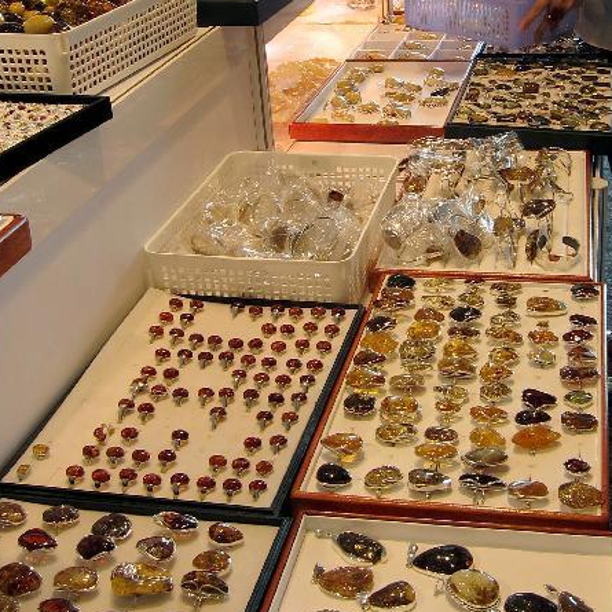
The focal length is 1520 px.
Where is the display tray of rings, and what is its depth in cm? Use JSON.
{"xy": [191, 409], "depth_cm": 134.6}
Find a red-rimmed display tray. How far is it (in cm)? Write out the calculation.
Position in the image: (464, 421)
Endpoints: (293, 487), (604, 372)
Size in the image = sqrt((604 - 293)^2 + (487 - 372)^2) = 332 px
Actual size ≈ 27.8 cm
Depth = focal length * actual size / size in the image = 1520 * 27.8 / 332 = 127.3 cm
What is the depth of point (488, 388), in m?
1.357
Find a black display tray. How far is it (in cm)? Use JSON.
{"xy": [184, 501], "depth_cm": 123.9}
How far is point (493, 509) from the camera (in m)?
1.235
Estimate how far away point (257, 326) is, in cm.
145.5
